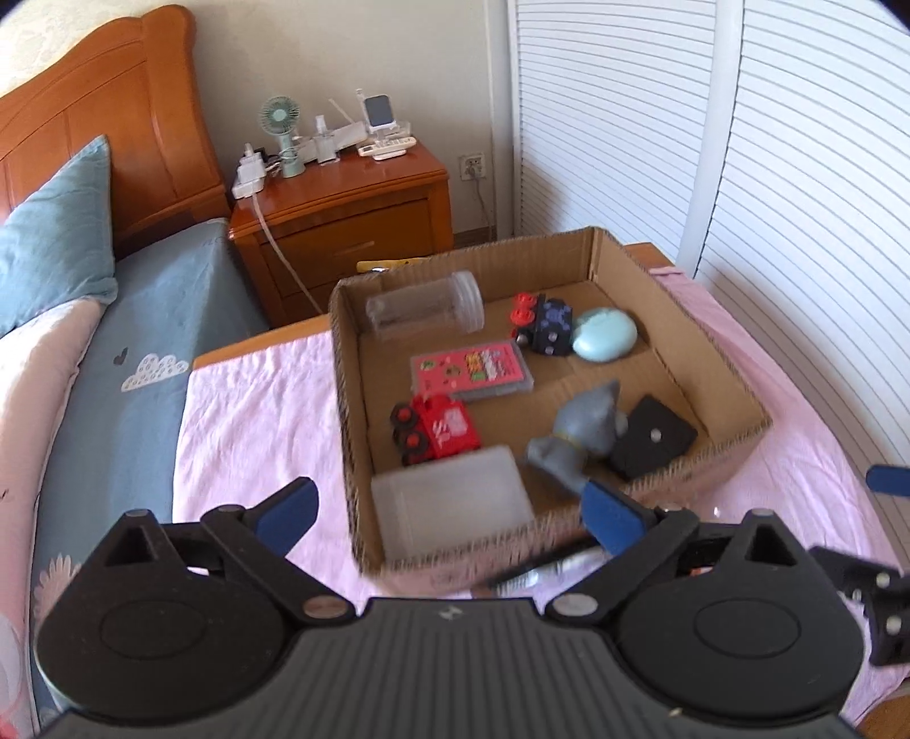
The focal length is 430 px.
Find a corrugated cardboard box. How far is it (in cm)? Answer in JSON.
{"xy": [706, 364], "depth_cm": 25.9}
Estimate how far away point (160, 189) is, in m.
0.76
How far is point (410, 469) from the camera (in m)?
0.24
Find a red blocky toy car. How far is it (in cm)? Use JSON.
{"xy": [435, 430], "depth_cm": 26.5}
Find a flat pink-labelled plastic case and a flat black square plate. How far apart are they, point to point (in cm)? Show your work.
Flat pink-labelled plastic case: at (471, 371), depth ≈ 31.9 cm
Flat black square plate: at (654, 438), depth ≈ 26.6 cm
Offset across the image ≈ 13.3 cm
Depth offset = 31.9 − 26.6 = 5.3 cm
Straight-line distance = √(offset across the image² + depth offset²) = √(13.3² + 5.3²) = 14.3 cm
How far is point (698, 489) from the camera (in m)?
0.23
